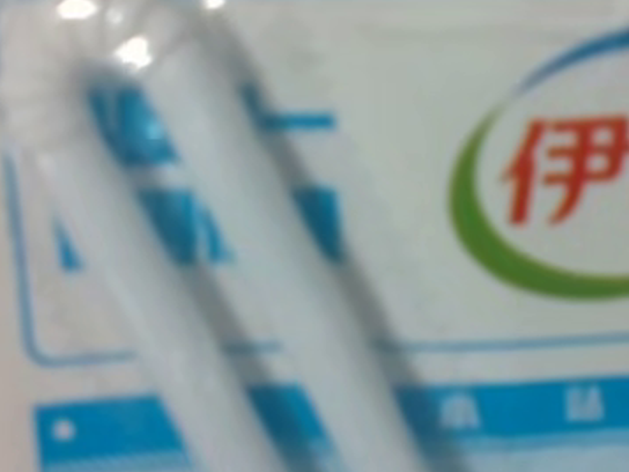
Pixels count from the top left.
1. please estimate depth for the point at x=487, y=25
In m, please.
0.150 meters
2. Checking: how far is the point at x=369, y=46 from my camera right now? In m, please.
0.152 meters
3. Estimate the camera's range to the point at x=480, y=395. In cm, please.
15.9 centimeters
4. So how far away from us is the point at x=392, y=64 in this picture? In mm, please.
152 millimeters
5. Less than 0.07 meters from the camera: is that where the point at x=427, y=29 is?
no
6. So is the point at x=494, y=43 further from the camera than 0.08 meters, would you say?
yes
